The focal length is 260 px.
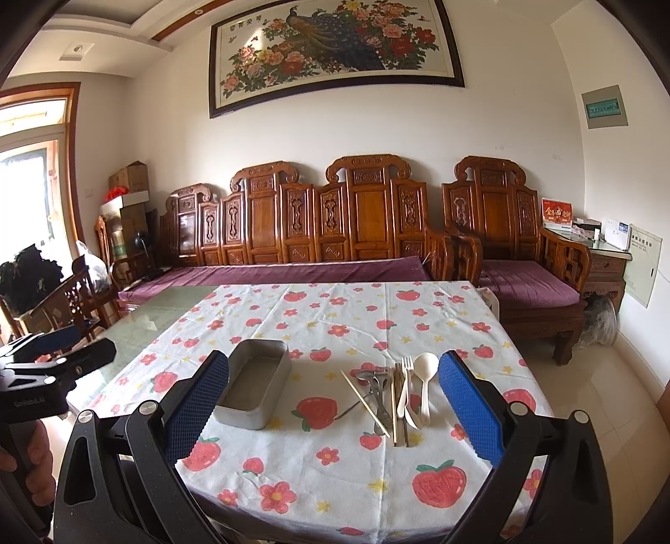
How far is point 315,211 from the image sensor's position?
61.83 inches

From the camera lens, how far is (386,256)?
1526 mm

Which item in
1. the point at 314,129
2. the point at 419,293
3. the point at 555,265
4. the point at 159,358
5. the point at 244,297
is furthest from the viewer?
the point at 314,129

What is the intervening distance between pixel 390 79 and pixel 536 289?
4.757ft

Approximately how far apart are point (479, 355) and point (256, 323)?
605 mm

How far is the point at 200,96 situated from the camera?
4.730 feet

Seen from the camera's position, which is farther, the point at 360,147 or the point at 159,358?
the point at 360,147

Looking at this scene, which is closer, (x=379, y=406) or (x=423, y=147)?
(x=379, y=406)

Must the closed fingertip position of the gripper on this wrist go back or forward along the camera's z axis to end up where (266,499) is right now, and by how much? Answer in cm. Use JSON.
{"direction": "forward", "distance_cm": 12.7}

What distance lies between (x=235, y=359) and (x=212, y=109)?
1.886 m

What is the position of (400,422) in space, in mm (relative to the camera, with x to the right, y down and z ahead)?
(112, 236, 378)

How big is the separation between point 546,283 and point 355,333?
3.383 feet

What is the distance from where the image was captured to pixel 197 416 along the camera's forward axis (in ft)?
0.261

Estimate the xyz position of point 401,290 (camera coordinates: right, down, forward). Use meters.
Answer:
(0.232, 0.028, 0.858)

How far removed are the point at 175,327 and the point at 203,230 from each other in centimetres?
124.9

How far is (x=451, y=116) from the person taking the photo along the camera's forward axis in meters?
1.254

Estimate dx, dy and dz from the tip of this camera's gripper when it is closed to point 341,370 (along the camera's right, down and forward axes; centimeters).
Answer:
(1.5, 14.9, 39.2)

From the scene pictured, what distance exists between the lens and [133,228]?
1636mm

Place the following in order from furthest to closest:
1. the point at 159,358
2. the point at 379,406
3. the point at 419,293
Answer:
1. the point at 419,293
2. the point at 159,358
3. the point at 379,406

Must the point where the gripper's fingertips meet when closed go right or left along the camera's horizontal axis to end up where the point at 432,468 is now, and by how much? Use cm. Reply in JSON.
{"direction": "right", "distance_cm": 14.3}

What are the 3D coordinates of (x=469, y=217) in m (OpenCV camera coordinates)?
(0.823, -0.393, 1.380)

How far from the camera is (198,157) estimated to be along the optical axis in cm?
164.6

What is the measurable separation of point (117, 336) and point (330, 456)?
0.857m

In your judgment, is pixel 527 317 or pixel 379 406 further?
pixel 527 317

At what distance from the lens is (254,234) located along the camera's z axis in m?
1.675

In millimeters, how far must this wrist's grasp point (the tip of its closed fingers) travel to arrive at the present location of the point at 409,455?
312

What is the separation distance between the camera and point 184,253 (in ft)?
6.003
